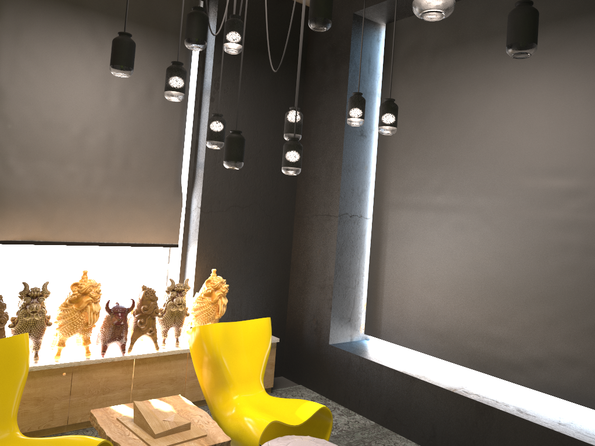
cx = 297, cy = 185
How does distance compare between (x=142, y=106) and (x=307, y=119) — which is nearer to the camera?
(x=142, y=106)

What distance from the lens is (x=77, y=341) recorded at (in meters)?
4.03

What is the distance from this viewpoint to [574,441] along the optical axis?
3087 mm

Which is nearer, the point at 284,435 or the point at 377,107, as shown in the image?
the point at 284,435

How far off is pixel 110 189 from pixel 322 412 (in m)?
2.55

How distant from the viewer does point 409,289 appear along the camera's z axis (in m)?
4.69

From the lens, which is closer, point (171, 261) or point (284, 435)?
point (284, 435)

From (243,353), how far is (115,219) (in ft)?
5.51

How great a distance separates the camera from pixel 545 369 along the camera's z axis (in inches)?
145

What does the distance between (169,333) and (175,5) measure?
9.94 ft

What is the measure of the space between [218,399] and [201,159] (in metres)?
2.16

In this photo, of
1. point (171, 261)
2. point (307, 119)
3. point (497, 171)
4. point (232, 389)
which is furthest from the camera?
point (307, 119)

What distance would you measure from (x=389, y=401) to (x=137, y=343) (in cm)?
214

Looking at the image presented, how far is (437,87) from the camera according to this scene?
4.66 m

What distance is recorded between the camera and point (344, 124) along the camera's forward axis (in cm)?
496

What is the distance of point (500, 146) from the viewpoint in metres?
4.12

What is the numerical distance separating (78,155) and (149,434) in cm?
233

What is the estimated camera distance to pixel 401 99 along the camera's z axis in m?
4.99

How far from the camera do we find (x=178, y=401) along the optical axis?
368 centimetres

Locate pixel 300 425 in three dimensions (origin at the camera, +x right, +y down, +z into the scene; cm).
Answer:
(2, 172, 368)

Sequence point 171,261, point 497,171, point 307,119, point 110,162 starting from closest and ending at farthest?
point 497,171, point 110,162, point 171,261, point 307,119

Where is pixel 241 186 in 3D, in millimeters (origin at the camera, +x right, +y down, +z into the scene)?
(-550, 3, 5040)

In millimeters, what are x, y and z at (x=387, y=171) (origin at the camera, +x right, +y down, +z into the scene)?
(886, -139, 5038)
